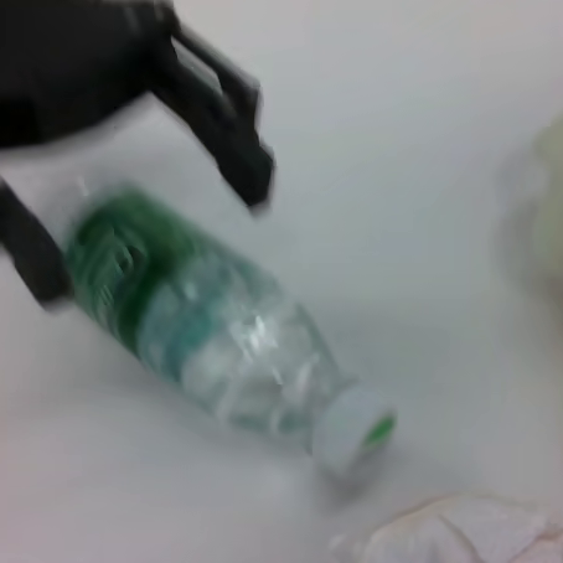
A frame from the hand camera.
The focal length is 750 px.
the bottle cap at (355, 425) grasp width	1.3 inches.
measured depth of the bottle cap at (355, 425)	10.4 inches.
